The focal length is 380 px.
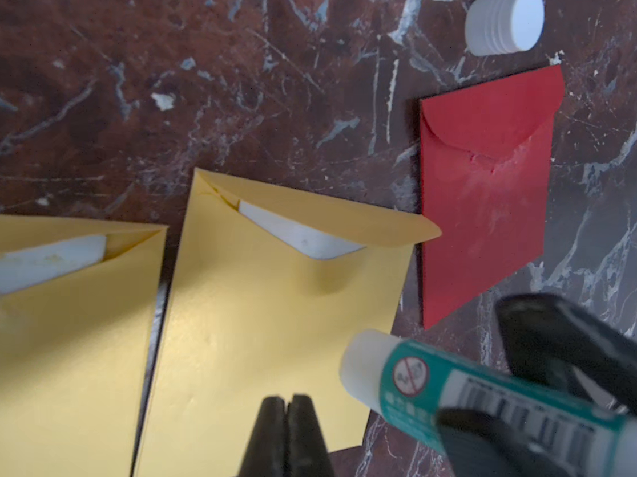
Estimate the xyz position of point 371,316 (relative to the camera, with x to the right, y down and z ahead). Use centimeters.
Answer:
(2.3, 3.2, 18.2)

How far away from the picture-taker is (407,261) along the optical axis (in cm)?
18.7

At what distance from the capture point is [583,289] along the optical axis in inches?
12.53

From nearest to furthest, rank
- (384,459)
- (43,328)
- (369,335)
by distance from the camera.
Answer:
(43,328) < (369,335) < (384,459)

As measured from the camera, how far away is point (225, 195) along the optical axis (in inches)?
4.82

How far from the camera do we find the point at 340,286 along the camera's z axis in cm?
16.6

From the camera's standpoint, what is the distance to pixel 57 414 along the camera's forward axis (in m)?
0.11

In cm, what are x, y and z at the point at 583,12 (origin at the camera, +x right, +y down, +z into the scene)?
(15.3, -12.4, 22.5)

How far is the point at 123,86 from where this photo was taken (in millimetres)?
100

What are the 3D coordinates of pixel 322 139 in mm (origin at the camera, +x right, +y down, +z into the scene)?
(1, -35, 143)

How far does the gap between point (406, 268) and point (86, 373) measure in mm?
138

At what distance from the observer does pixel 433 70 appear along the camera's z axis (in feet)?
0.55

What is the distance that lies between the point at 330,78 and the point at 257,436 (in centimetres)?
11.0

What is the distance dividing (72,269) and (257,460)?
0.227 feet

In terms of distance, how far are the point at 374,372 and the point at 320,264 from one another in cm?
5.0

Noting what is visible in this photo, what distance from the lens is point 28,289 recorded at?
0.317 feet

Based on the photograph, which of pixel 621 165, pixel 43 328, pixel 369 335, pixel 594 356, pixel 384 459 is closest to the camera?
pixel 594 356

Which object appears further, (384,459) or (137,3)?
(384,459)

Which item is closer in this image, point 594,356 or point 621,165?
point 594,356

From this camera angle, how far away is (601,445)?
7.7cm

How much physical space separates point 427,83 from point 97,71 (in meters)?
0.13

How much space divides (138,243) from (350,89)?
92mm

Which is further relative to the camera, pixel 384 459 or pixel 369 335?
pixel 384 459
